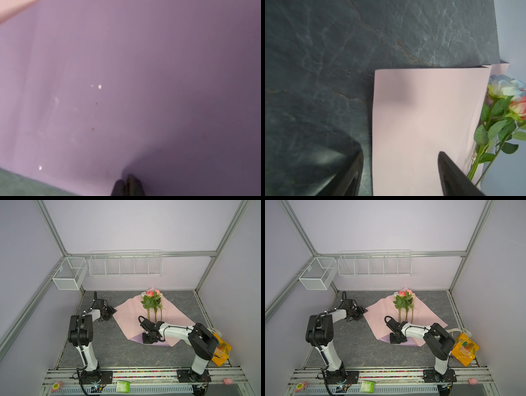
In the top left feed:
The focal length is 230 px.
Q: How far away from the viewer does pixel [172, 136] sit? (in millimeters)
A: 85 mm
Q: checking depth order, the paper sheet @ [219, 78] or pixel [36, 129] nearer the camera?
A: the paper sheet @ [219, 78]
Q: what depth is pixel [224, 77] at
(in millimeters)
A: 71 mm
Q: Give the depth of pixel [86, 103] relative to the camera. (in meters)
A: 0.08 m
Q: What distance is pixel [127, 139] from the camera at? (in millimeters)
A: 90 mm
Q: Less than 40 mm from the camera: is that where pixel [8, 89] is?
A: no
